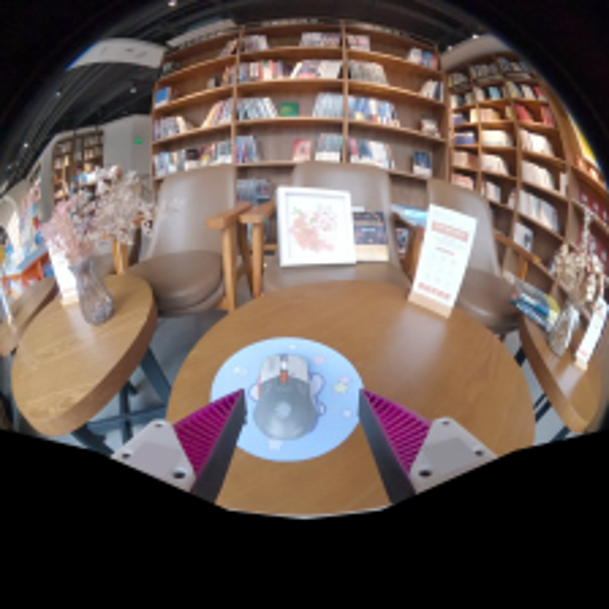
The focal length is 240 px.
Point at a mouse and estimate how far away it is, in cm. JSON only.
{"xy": [284, 409], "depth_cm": 22.6}
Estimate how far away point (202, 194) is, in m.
0.956
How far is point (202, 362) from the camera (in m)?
0.327
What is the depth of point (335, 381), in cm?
31.1
